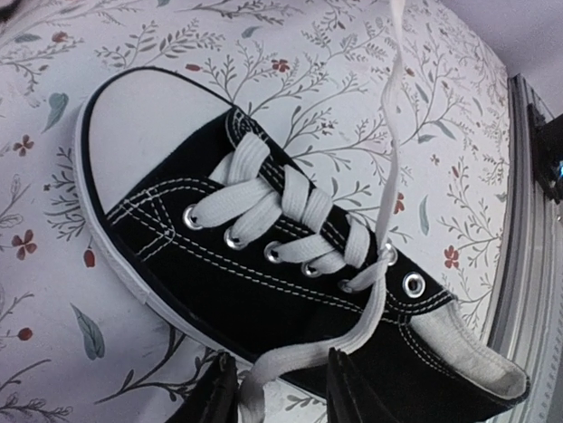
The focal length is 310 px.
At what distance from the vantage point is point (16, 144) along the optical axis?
12.2 cm

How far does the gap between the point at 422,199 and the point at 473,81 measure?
0.245 meters

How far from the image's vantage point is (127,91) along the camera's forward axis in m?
0.110

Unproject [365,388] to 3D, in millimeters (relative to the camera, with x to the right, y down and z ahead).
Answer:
(22, 46, 70)

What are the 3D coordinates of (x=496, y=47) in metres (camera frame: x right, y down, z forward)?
(0.419, -0.318, 0.442)

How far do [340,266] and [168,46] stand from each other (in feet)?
0.569

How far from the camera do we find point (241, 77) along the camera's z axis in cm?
18.6

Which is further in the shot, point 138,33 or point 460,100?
point 460,100

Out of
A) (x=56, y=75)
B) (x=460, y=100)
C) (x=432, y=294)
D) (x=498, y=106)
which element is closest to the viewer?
(x=432, y=294)

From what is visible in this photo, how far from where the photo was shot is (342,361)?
83 millimetres

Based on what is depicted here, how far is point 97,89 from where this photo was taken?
4.28 inches

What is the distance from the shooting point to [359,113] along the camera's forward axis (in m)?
0.213

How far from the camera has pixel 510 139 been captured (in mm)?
311

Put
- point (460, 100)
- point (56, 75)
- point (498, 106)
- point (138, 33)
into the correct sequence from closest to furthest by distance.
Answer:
point (56, 75) < point (138, 33) < point (460, 100) < point (498, 106)

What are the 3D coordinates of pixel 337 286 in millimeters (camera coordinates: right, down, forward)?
(22, 30, 121)

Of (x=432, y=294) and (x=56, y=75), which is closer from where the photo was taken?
(x=432, y=294)

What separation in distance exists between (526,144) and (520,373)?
0.351 metres

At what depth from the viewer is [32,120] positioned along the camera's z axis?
12.8 centimetres

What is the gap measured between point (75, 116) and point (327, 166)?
151 mm

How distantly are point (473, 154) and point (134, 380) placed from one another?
31.8 cm

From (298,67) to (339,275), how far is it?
158 mm

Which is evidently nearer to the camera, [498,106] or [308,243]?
[308,243]

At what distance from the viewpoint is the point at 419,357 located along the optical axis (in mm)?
120
